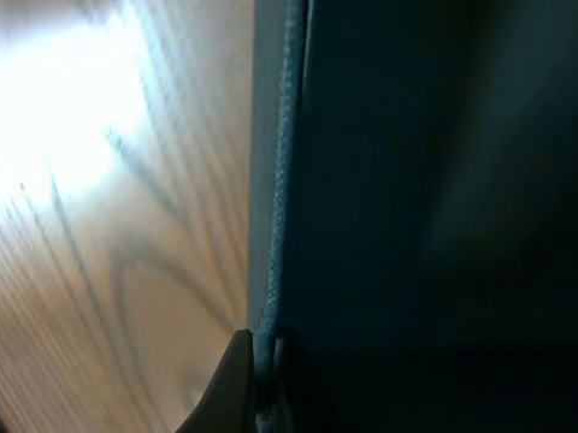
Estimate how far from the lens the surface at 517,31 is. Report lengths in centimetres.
18.5
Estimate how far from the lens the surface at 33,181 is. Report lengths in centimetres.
21.4
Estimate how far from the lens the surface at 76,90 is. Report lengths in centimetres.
19.8
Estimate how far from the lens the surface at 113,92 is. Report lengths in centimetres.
19.8
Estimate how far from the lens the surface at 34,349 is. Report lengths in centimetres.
25.2
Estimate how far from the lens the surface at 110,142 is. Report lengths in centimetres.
20.6
